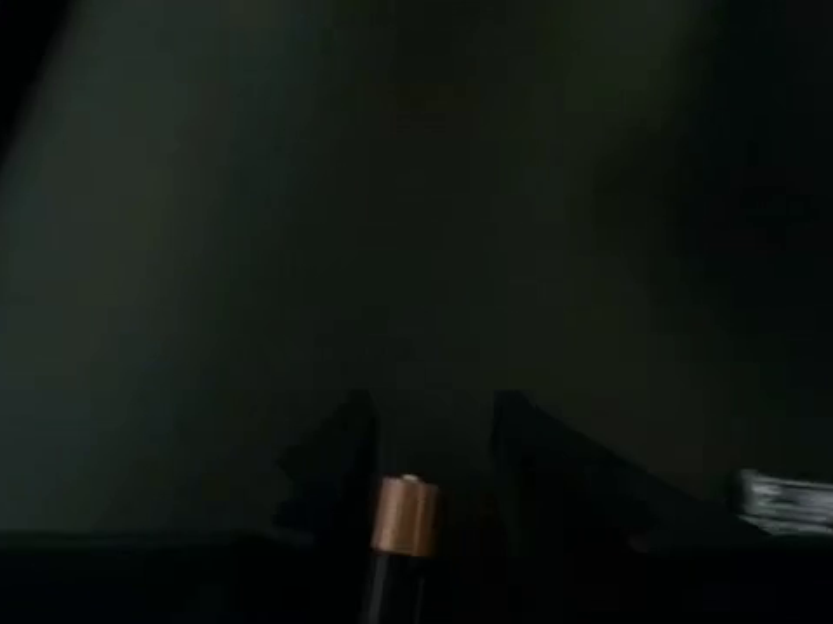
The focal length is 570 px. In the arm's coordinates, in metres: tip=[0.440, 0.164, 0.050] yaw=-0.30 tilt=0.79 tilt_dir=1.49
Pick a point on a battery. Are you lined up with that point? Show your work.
Battery: pixel (404, 518)
Going straight down, the gripper lands at: (443, 451)
Error right in the image: about -0.010 m
Error up in the image: about -0.017 m
Image right, in the arm's axes = (cos(yaw), sin(yaw)) = (cos(-0.30), sin(-0.30)) = (0.955, -0.296)
Image up, in the arm's axes = (-sin(yaw), cos(yaw)) = (0.296, 0.955)
Move = error right * image right + error up * image up = -0.010 * (0.955, -0.296) + (-0.017) * (0.296, 0.955) = (-0.015, -0.013) m
New position = tip + move = (0.440, 0.164) + (-0.015, -0.013) = (0.425, 0.151) m
Length of the move = sqrt((-0.015)^2 + (-0.013)^2) = 0.01985 m
Lined up (within 0.02 m)? 0.01985 < 0.02, so yes
